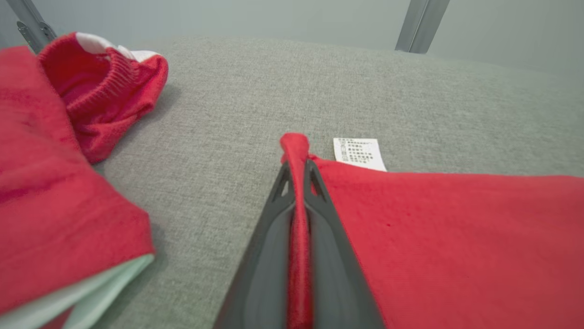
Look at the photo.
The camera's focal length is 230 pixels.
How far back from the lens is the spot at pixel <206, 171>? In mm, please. 124 mm
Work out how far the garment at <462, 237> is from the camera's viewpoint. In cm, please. 9.6 cm
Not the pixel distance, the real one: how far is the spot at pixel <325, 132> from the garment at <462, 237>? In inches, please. 3.4 in
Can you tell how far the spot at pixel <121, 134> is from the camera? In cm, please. 13.3 cm
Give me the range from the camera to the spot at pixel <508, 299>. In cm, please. 8.1 cm
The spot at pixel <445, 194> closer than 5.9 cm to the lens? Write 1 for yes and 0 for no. 0
